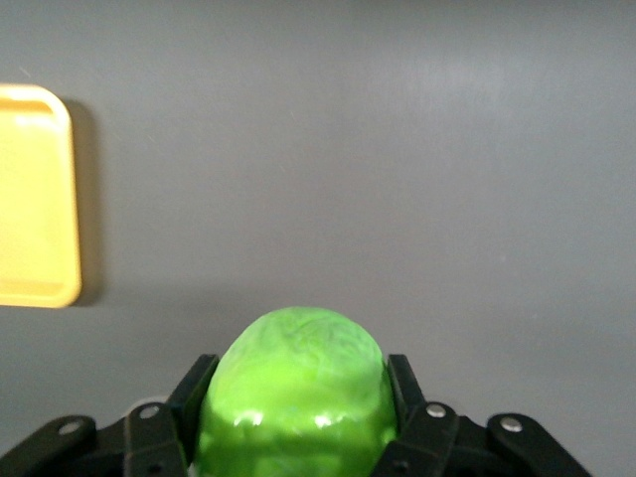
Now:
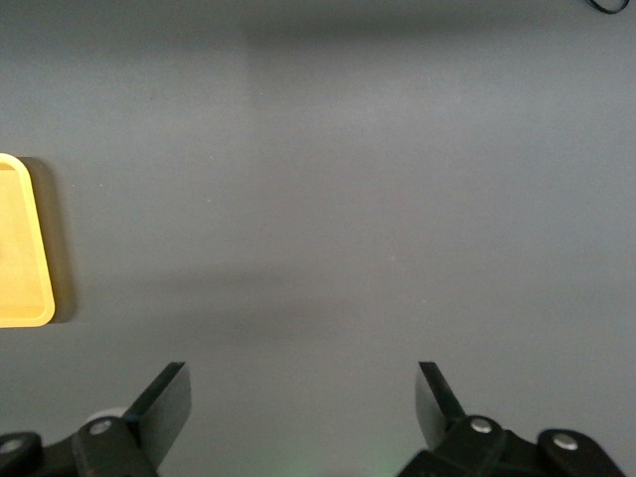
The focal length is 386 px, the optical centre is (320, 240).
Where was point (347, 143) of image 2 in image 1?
[462, 112]
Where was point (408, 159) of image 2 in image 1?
[536, 137]
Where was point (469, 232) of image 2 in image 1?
[601, 235]
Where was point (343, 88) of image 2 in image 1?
[465, 44]
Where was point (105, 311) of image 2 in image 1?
[138, 296]
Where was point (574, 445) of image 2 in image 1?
on the gripper
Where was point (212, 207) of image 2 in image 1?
[285, 177]
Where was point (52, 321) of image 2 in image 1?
[71, 303]
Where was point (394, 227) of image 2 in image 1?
[508, 220]
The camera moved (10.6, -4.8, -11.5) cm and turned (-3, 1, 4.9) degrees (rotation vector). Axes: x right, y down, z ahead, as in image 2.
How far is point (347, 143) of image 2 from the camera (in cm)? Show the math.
Same point in image 1: (462, 112)
Lens distortion: small
Without the rotation = (462, 112) rotated by (3, -1, -4.9) degrees = (445, 78)
Parallax in x = 445 - 347 = 98 px
Pixels from centre = 445 - 320 = 125 px
Depth = (focal length * move right - pixels from centre * move ahead) / parallax = (386 * 10.6 - 125 * (-11.5)) / 98 = (4091.6 - (-1437.5)) / 98 = 5529.1 / 98 = 56.4 cm
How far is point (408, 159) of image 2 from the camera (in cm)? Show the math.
Same point in image 1: (536, 137)
Lens distortion: small
Without the rotation = (536, 137) rotated by (3, -1, -4.9) degrees = (520, 98)
Parallax in x = 520 - 408 = 112 px
Pixels from centre = 520 - 320 = 200 px
Depth = (focal length * move right - pixels from centre * move ahead) / parallax = (386 * 10.6 - 200 * (-11.5)) / 112 = (4091.6 - (-2300)) / 112 = 6391.6 / 112 = 57.1 cm
